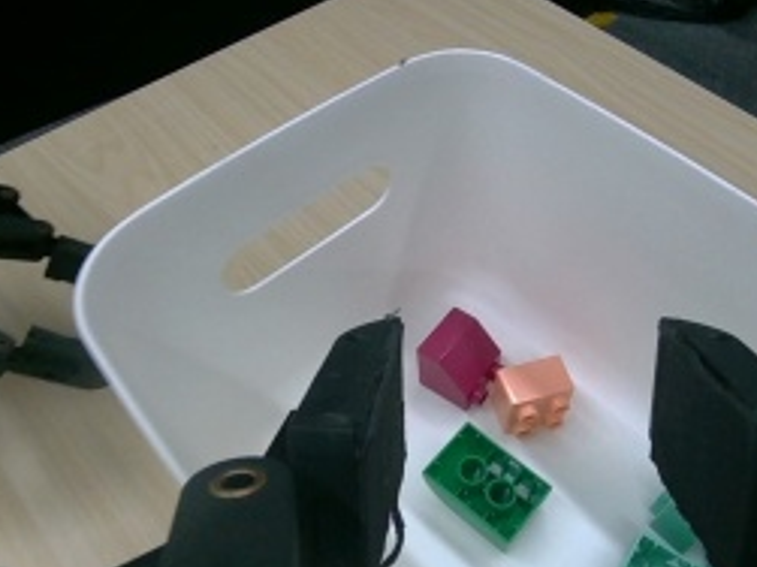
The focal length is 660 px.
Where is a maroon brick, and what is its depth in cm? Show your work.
Position in the image: (459, 354)
Edges: (437, 392), (484, 329)
Span in the image = sqrt((484 - 437)^2 + (392 - 329)^2) = 79 px
Physical span: about 3.9 cm
Distance = focal length * physical span / span in the image = 660 * 3.9 / 79 = 32.6 cm
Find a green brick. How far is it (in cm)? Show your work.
Position in the image: (487, 481)
Edges: (441, 450), (526, 517)
Span in the image = sqrt((526 - 441)^2 + (517 - 450)^2) = 108 px
Physical span: about 4.7 cm
Distance = focal length * physical span / span in the image = 660 * 4.7 / 108 = 28.7 cm
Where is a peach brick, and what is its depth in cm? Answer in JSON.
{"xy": [532, 396], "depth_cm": 29.5}
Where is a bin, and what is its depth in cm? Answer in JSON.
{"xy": [209, 215], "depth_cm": 22.5}
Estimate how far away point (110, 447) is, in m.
0.32
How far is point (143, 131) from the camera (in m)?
0.44
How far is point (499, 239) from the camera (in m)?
0.32
